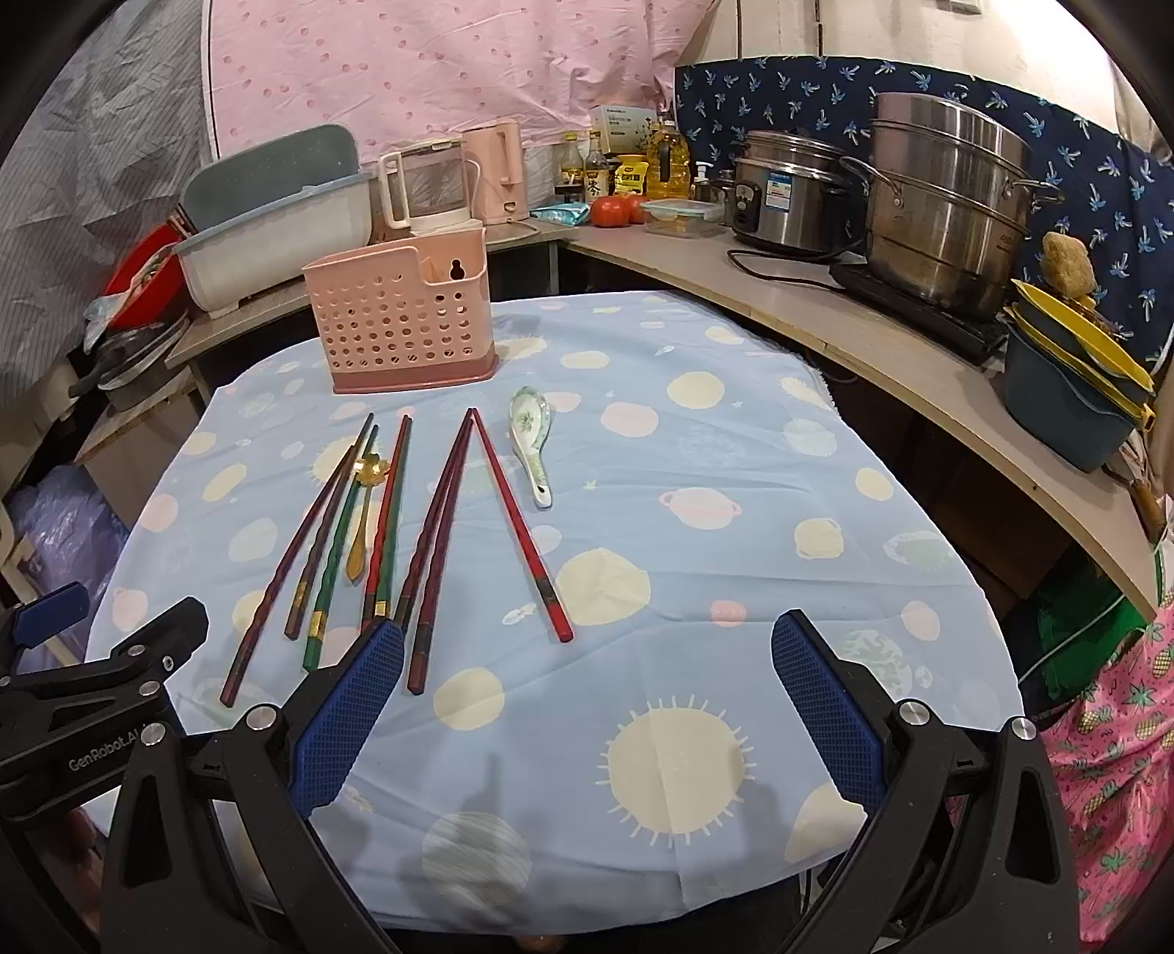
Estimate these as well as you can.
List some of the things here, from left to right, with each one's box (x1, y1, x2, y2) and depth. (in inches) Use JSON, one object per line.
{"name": "wooden chopstick", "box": [220, 455, 347, 708], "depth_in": 7.7}
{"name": "wooden chopstick", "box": [284, 413, 374, 640], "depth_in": 8.6}
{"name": "pink plastic basket", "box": [303, 228, 496, 394], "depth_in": 14.9}
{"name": "wooden chopstick", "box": [303, 424, 379, 671], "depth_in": 8.8}
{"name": "gold spoon", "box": [346, 454, 390, 582], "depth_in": 12.6}
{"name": "wooden chopstick", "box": [362, 415, 412, 628], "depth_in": 10.1}
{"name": "wooden chopstick", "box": [393, 410, 472, 633], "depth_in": 9.5}
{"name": "wooden chopstick", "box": [406, 420, 472, 696], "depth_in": 7.9}
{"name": "pink electric kettle", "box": [462, 119, 528, 225], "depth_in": 32.7}
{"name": "wooden chopstick", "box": [471, 408, 574, 643], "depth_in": 8.9}
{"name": "white ceramic spoon", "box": [510, 387, 553, 509], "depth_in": 14.3}
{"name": "red tomato", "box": [590, 196, 630, 227], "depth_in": 34.5}
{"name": "cooking oil bottle", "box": [646, 113, 690, 200], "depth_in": 33.5}

